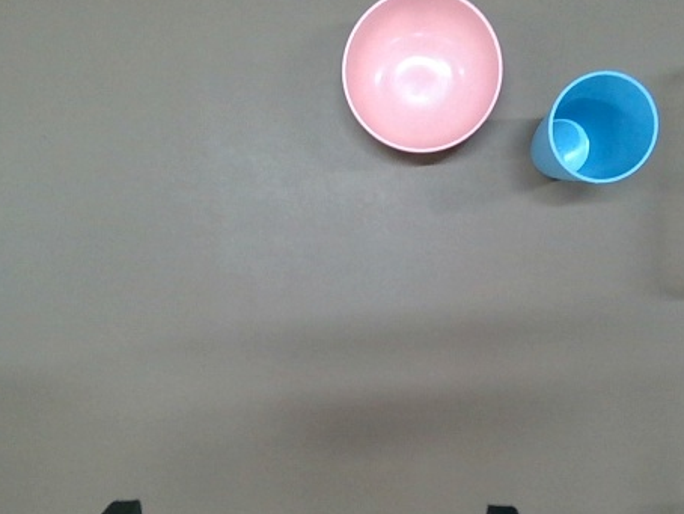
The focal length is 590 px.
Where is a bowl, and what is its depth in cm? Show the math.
Position in the image: (422, 53)
Endpoints: (364, 127), (480, 11)
Size in the image = sqrt((480 - 364)**2 + (127 - 11)**2) = 164 px
Real size ~ 13.5 cm
Depth = focal length * real size / size in the image = 590 * 13.5 / 164 = 48.6 cm
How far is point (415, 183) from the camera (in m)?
0.550
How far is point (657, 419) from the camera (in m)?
0.569
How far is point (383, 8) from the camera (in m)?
0.491
